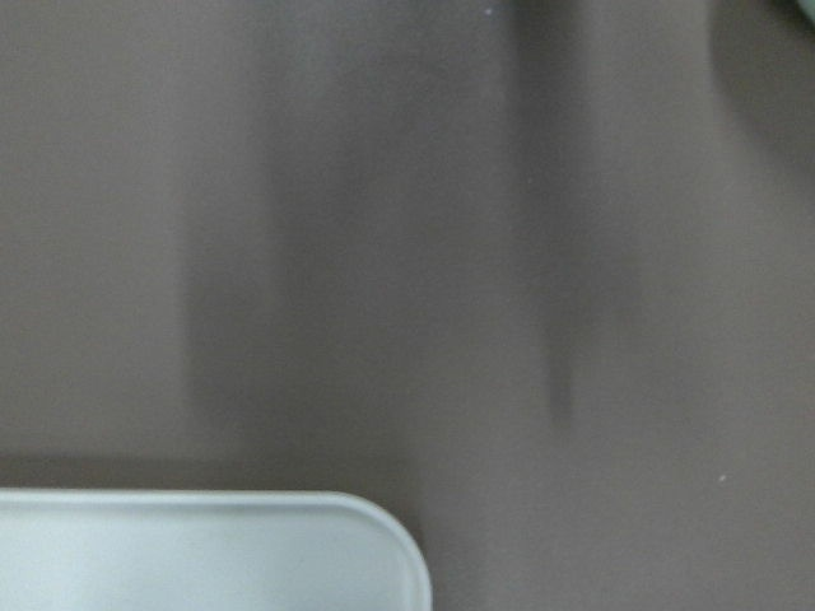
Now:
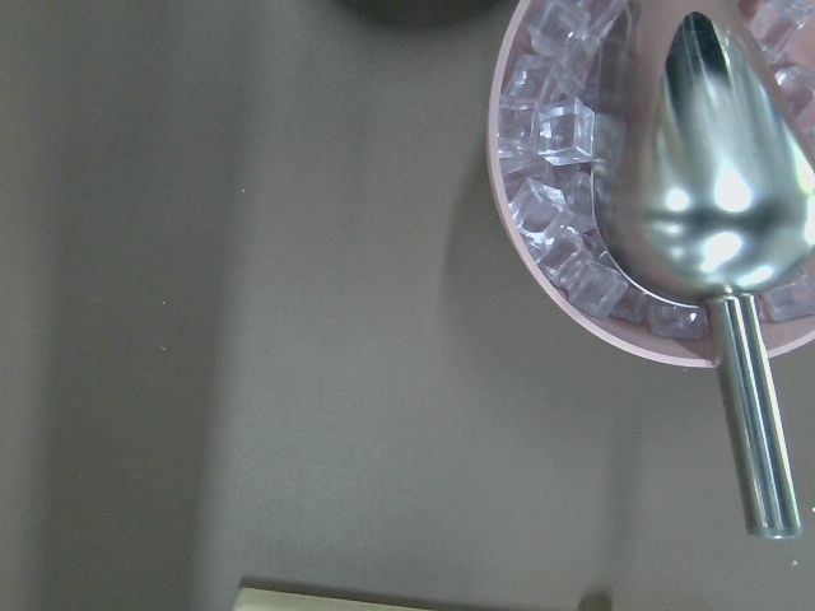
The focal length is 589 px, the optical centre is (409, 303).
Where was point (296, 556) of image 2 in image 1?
out of view
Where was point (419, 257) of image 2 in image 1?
out of view
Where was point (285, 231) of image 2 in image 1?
[788, 526]
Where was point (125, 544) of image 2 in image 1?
out of view
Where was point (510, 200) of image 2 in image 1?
out of view
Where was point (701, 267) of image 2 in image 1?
out of view
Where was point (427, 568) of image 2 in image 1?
out of view
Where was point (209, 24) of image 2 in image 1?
[640, 251]
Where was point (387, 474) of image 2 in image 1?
out of view
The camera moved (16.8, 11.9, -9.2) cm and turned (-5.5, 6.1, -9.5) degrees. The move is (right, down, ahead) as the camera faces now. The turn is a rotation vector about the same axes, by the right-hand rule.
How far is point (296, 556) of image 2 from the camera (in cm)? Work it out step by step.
In image 1: out of view, so can't triangulate
Depth ~ 34.8 cm
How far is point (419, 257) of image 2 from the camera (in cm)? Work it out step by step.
In image 1: out of view, so can't triangulate
Depth ~ 33.4 cm
